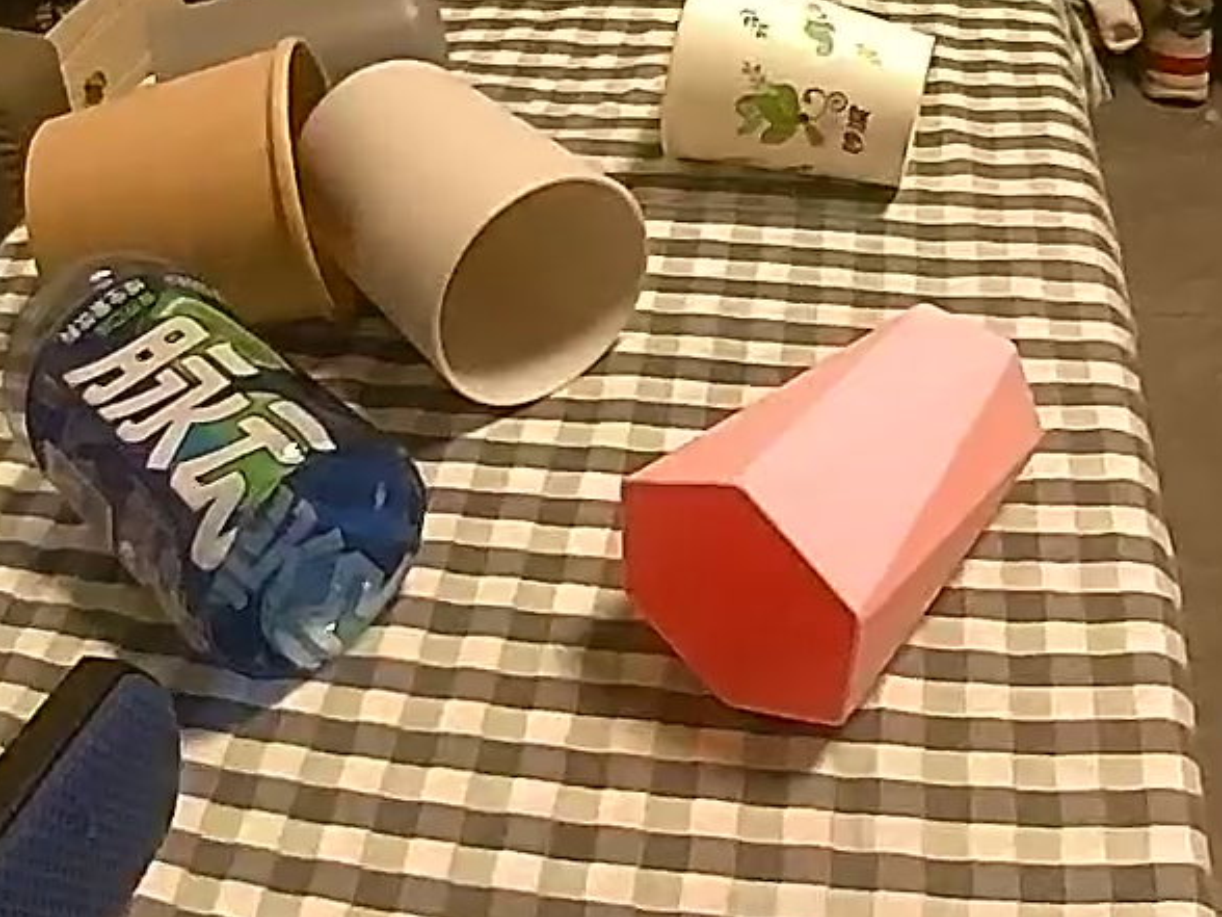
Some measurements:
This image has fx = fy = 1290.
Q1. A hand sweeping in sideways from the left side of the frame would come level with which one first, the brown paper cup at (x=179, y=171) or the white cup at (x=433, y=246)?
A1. the brown paper cup

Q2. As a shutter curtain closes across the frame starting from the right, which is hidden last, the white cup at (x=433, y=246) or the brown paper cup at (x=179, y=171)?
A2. the brown paper cup

